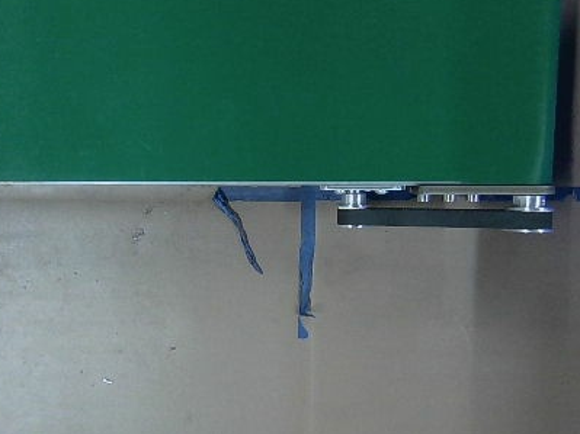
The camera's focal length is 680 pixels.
[request] What's the camera's distance to the spot at pixel (544, 214)? Roughly is fine. Spell it out.
[reply] Forty centimetres.
[request] Tell me how far into the scene the spot at pixel (122, 426) sits, measured from the camera. Roughly is fine. Spell it out.
[reply] Forty-seven centimetres.
[request] Work out whether the spot at pixel (262, 317) or the spot at pixel (364, 47) is the more distant one.
[reply] The spot at pixel (262, 317).
[request] Depth check: is the spot at pixel (304, 90) in front of the spot at pixel (551, 391) from the camera's point of view? (yes/no)
[reply] Yes.
[request] How far off is the spot at pixel (297, 283) from whoever took this picture? Roughly is fine. Spell it out.
[reply] Forty-seven centimetres.
[request] Distance, the spot at pixel (364, 47) to the spot at pixel (544, 214)? Roughly is fine. Spell it out.
[reply] Fourteen centimetres.
